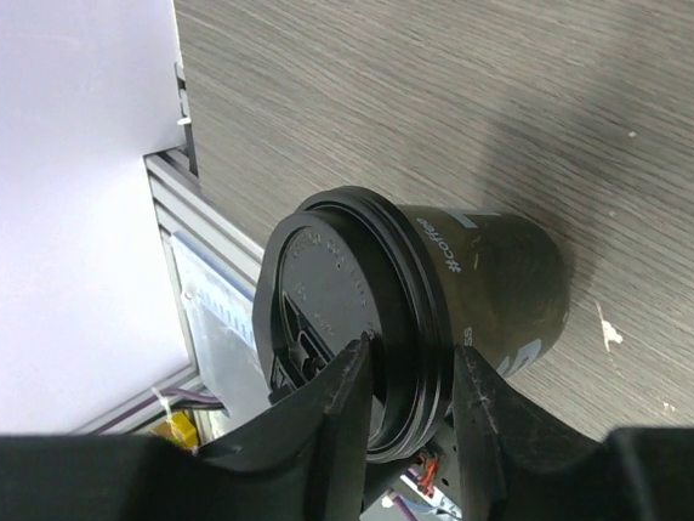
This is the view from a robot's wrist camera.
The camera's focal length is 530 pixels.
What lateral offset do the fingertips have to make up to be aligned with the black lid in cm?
left by 1.7 cm
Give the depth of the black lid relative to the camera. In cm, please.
around 15.0 cm
